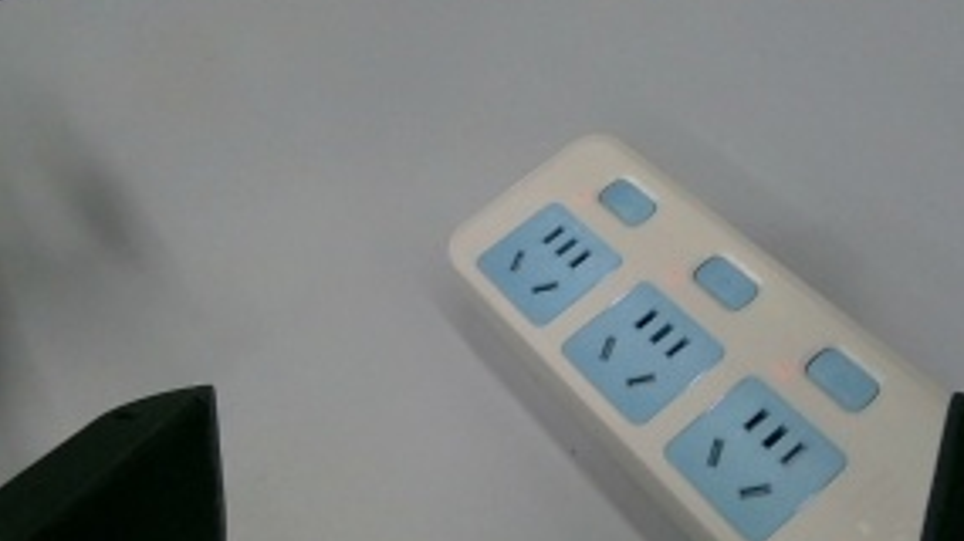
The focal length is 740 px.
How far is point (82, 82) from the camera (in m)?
0.361
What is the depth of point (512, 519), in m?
0.223
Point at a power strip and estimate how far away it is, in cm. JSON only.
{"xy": [691, 370], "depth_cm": 20.0}
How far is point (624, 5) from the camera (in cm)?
30.7
